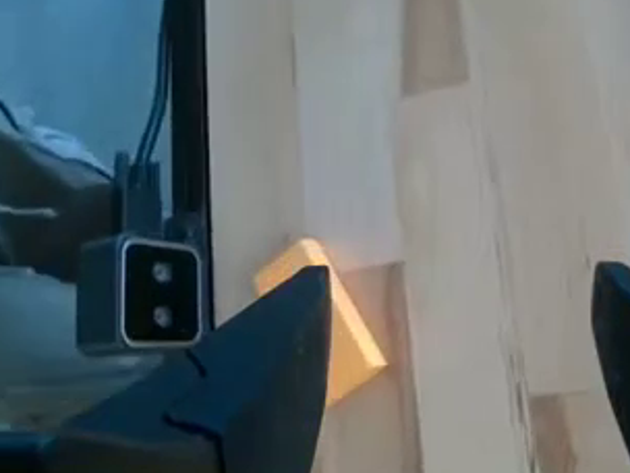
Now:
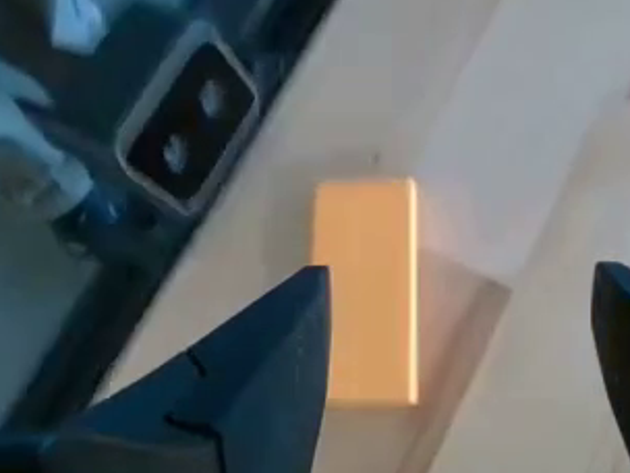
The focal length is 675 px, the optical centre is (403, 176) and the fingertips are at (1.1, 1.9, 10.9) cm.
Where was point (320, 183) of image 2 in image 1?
[255, 276]
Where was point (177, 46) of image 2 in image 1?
[118, 256]
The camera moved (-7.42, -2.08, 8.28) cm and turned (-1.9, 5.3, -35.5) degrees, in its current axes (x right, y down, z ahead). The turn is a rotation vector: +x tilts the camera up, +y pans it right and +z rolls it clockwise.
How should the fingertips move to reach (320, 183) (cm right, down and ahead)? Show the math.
Same point in image 1: (255, 276)
Lens distortion: small
With the camera's turn undone = (255, 276) rotated by (1.9, -5.3, 35.5) degrees = (167, 131)
Disparity in x = 167 − 320 = -153 px
Pixels from centre = 167 − 403 = -236 px
Depth = (focal length × move right − pixels from centre × move ahead) / disparity = (675 × (-7.42) − (-236) × 8.28) / (-153) = (-5008.5 − (-1954.08)) / (-153) = -3054.42 / (-153) = 20.0 cm
Right of the camera = (x − centre x) × depth / focal length = (320 − 403) × 20.0 / 675 = -2.5 cm
Down from the camera = (y − centre y) × depth / focal length = (183 − 176) × 20.0 / 675 = 0.2 cm
Offset = (right, down, depth) − fingertips = (-2.5, 0.2, 20.0) − (1.1, 1.9, 10.9) = (-3.6, -1.7, 9.1) cm
Would the fingertips close on that exact spot? no
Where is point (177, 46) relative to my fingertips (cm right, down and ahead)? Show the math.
Same point in image 1: (118, 256)
Lens distortion: small
With the camera's turn undone = (118, 256) rotated by (1.9, -5.3, 35.5) degrees = (58, 30)
Disparity in x = 58 − 177 = -119 px
Pixels from centre = 58 − 403 = -345 px
Depth = (focal length × move right − pixels from centre × move ahead) / disparity = (675 × (-7.42) − (-345) × 8.28) / (-119) = (-5008.5 − (-2856.6)) / (-119) = -2151.9 / (-119) = 18.1 cm
Right of the camera = (x − centre x) × depth / focal length = (177 − 403) × 18.1 / 675 = -6.1 cm
Down from the camera = (y − centre y) × depth / focal length = (46 − 176) × 18.1 / 675 = -3.5 cm
Offset = (right, down, depth) − fingertips = (-6.1, -3.5, 18.1) − (1.1, 1.9, 10.9) = (-7.2, -5.4, 7.2) cm
Would the fingertips close on that exact spot? no
